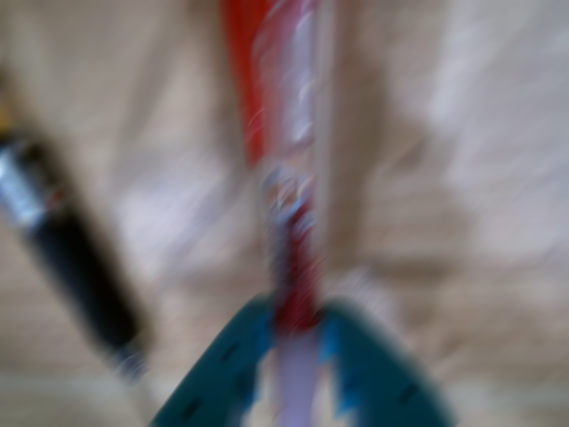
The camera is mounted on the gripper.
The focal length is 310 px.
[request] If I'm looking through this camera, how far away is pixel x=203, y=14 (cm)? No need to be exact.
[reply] 10 cm.
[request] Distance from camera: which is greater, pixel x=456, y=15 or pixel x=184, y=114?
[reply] Pixel x=184, y=114.
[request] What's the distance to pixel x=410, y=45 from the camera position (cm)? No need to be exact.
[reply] 10 cm.
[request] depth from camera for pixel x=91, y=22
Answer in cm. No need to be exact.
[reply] 11 cm.
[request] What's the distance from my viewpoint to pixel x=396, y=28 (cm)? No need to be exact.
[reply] 10 cm.
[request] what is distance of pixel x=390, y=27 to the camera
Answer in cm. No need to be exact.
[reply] 10 cm.
